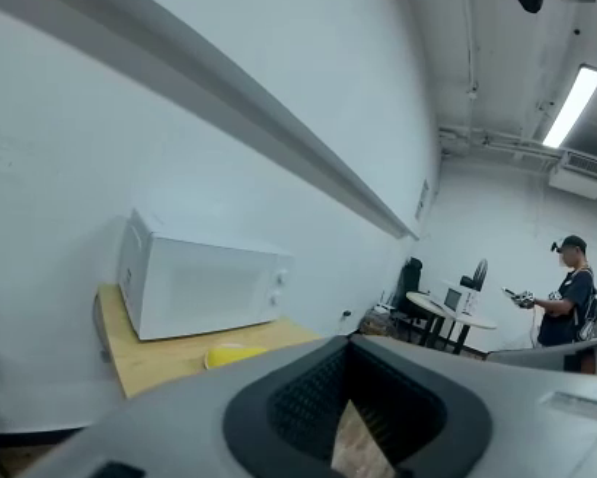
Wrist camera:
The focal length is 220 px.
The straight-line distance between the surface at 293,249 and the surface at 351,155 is 2 ft.
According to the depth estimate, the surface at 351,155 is 4 ft from the camera.
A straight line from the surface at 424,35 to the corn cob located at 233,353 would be 9 ft long.
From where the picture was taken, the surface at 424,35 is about 5 ft away.
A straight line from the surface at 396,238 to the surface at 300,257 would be 6 ft long.
